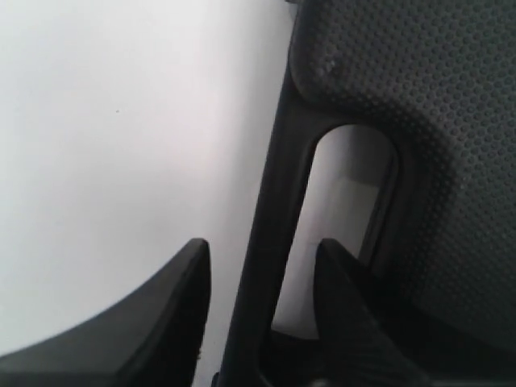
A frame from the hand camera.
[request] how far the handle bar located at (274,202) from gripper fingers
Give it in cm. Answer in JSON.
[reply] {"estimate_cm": 2.6}
